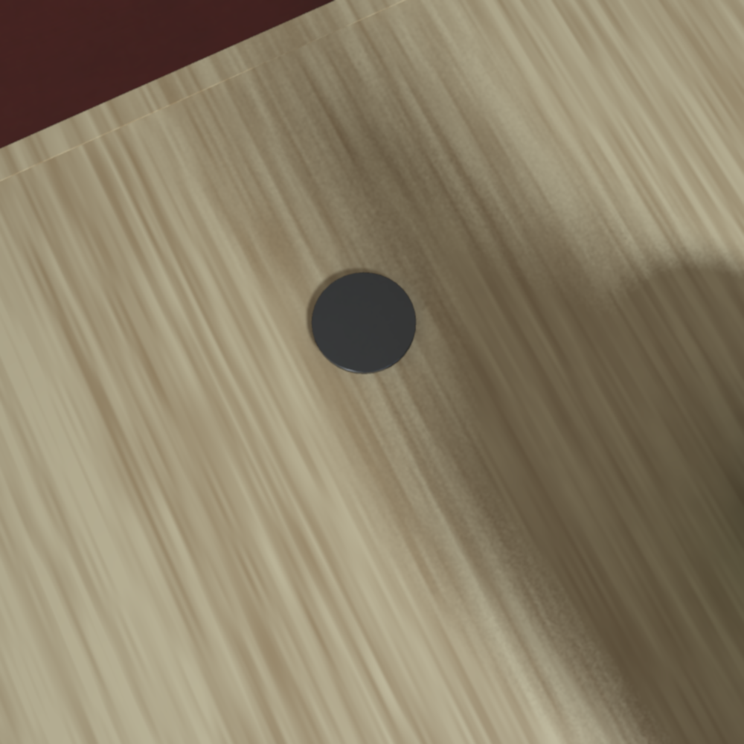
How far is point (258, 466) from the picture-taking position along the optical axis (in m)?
0.239

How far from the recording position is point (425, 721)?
225 mm

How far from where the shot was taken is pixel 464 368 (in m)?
0.245

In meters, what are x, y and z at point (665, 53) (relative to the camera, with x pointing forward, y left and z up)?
(0.265, -0.077, 0.083)

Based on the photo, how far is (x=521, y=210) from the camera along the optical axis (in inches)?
10.02

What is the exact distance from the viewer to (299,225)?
25.3cm

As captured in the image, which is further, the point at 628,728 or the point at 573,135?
the point at 573,135

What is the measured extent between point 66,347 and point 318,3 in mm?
650

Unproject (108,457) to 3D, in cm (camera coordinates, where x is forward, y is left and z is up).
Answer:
(23.9, 6.2, -2.0)

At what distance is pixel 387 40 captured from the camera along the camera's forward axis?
0.872 feet

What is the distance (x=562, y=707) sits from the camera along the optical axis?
0.226m

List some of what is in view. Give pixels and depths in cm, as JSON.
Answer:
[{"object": "coin", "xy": [364, 323], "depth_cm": 24.5}]

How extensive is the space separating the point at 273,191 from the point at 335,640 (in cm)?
11.0

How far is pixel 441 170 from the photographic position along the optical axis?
0.257 meters

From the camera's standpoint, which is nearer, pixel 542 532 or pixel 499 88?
pixel 542 532

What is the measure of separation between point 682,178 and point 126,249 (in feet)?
0.461

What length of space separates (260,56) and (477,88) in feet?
0.187
